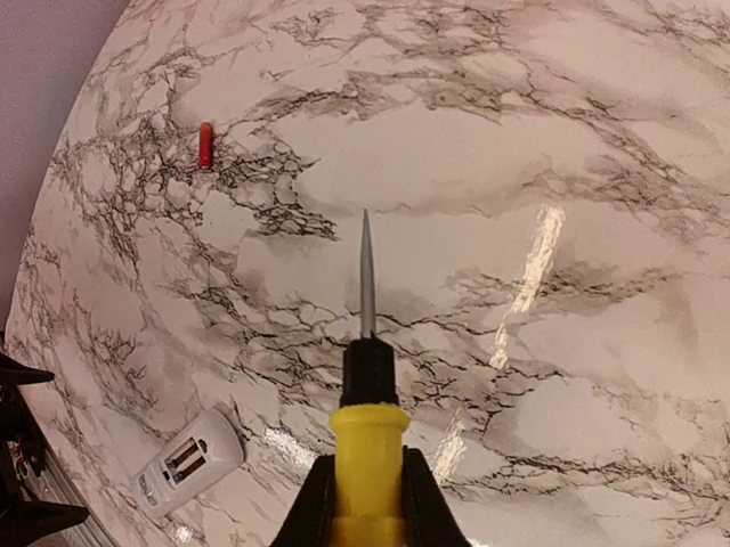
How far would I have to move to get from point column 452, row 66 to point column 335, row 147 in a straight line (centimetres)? I get 9.4 cm.
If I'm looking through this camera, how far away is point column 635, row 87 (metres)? The depth is 0.176 m.
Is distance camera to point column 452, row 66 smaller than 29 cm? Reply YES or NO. YES
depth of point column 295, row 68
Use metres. I'd estimate 0.278 m.
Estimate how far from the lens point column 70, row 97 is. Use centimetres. Roughly 51.8 cm.
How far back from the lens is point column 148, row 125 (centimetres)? Roughly 35.2 cm.
